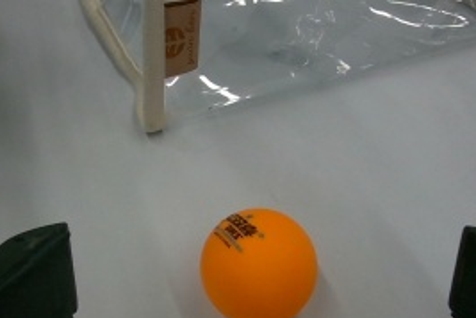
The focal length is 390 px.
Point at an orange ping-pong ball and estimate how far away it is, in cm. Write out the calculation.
Location: (259, 267)
Edges: (217, 225), (301, 310)
Apparent size = sqrt((301 - 217)^2 + (310 - 225)^2) = 120 px
Real size: about 3.8 cm
Distance from the camera = focal length * real size / apparent size = 390 * 3.8 / 120 = 12.3 cm
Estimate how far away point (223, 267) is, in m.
0.119
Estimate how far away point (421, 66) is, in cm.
22.7
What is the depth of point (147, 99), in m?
0.169
